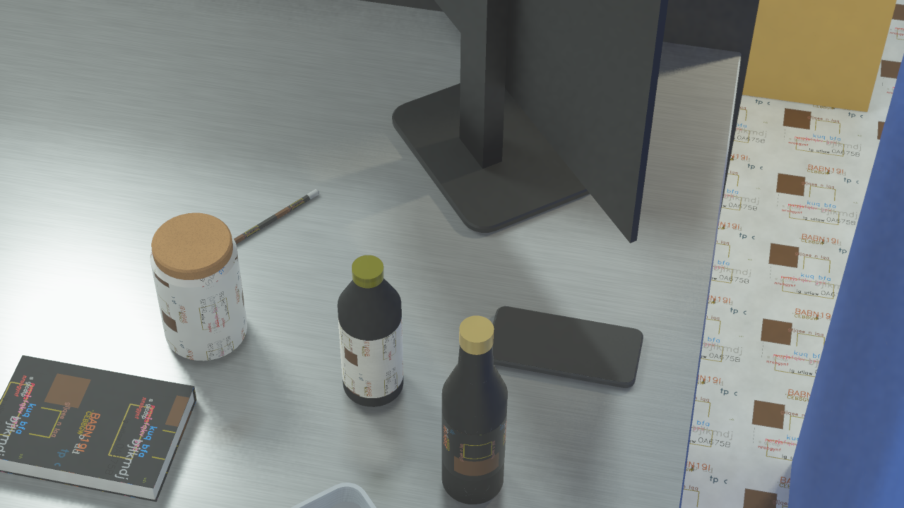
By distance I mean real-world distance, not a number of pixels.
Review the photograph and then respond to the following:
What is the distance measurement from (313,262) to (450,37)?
39.1 centimetres

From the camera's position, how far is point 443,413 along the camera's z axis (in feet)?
5.10

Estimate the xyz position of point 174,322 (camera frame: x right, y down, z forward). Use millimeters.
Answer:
(-276, 69, 1699)

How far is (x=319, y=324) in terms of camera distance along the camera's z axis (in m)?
1.78

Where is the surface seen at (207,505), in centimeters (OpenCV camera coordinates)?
(-23.3, 24.1, 162.8)

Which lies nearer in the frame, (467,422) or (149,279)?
(467,422)

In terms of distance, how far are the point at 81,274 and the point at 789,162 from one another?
5.434 feet

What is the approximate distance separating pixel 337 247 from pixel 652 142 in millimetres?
390

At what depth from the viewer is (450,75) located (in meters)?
2.03

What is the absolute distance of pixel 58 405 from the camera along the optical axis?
167.5 centimetres

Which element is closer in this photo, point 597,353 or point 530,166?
point 597,353

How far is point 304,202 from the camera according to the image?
1.88 meters

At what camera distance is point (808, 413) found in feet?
8.31

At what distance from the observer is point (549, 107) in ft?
5.74

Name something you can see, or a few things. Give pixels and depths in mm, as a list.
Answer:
- jar (198, 286): 1649 mm
- monitor (563, 90): 1704 mm

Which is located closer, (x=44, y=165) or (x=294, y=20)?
(x=44, y=165)

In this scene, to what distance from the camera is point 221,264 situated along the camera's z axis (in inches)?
64.97

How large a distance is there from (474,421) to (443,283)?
0.31 metres
